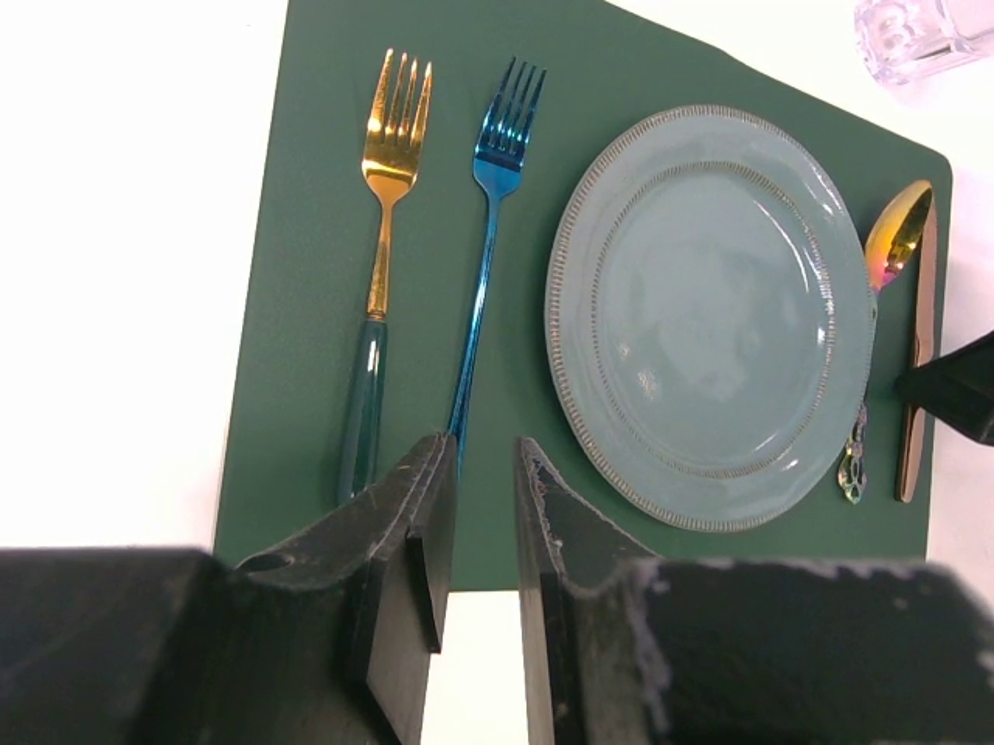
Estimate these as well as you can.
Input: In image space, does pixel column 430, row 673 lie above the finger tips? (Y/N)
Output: N.
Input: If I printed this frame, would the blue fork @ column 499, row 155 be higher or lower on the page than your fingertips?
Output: Higher.
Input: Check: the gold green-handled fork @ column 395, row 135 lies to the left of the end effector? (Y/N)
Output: Y.
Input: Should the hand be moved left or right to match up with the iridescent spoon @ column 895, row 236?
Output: Right.
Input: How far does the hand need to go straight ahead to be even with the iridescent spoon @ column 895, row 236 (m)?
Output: 0.226 meters.
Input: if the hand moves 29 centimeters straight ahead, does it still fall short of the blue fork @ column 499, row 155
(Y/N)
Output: N.
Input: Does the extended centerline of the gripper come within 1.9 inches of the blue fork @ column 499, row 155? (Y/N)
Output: Y.
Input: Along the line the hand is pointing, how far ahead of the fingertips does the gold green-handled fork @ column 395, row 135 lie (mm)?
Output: 162 millimeters.
